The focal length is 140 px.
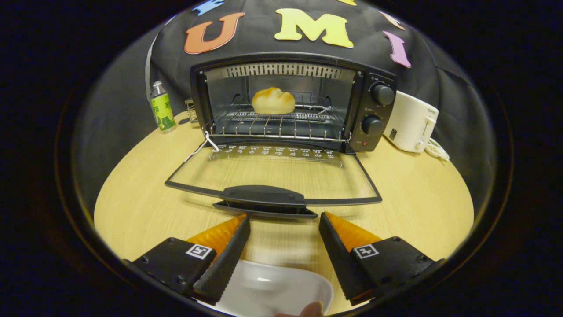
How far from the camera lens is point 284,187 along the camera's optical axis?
188mm

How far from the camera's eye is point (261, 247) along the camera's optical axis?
12.0 cm

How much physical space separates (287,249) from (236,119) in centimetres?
29.3

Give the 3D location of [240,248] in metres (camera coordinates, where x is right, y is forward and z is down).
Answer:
(-0.039, 0.095, 0.088)

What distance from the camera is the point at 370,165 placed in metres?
0.234

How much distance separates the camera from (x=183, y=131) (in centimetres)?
34.3

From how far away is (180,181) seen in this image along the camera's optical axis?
18.7 centimetres

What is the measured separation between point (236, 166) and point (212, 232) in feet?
0.473

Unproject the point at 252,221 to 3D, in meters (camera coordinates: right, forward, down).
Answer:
(-0.038, 0.146, 0.079)

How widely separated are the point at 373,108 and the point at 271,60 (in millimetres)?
177

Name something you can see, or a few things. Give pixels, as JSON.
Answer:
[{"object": "toaster oven", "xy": [290, 101]}]

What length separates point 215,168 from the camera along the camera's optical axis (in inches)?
8.54

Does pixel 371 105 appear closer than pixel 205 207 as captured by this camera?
No

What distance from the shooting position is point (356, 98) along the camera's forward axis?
7.03 inches

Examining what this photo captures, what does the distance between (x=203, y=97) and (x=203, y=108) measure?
24mm

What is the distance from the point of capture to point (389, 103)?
15.9cm

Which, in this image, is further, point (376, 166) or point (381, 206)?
point (376, 166)

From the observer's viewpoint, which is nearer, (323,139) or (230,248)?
(230,248)
